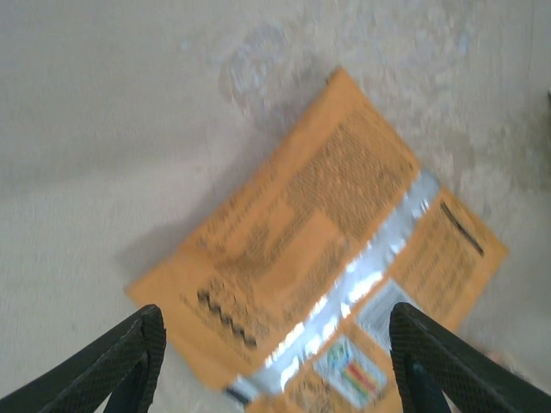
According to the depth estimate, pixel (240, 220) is 15.6 cm from the camera.
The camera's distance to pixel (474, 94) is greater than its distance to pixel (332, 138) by 5.8 cm.
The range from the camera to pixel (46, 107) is 17.3 cm.
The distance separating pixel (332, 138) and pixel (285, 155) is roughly 2.9 cm.
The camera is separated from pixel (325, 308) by 16.7 cm.
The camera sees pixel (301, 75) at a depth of 20.7 cm.
